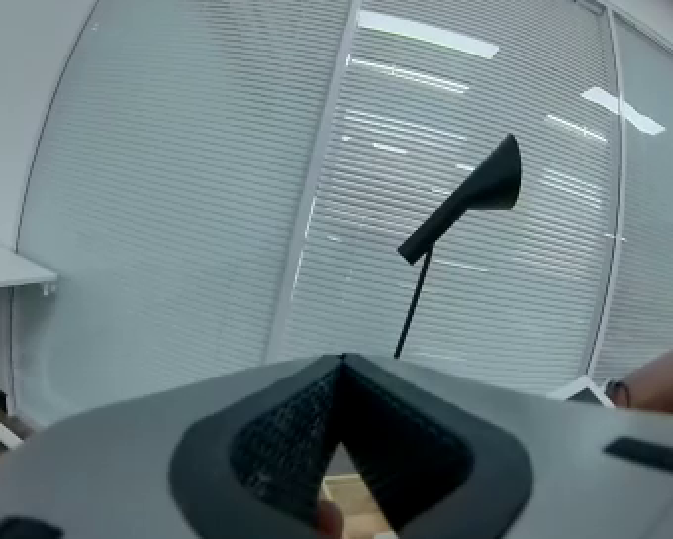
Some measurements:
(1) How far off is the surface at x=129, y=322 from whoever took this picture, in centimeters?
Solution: Maybe 85.0 cm.
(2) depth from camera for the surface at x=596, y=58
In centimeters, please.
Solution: 75.3 cm or so.
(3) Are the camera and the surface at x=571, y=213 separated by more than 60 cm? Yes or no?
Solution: yes
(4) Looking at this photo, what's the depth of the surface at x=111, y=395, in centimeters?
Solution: The camera is 88.2 cm from the surface at x=111, y=395.
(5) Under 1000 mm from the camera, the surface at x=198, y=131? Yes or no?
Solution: yes
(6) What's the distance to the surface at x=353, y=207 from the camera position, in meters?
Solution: That's 0.815 m.
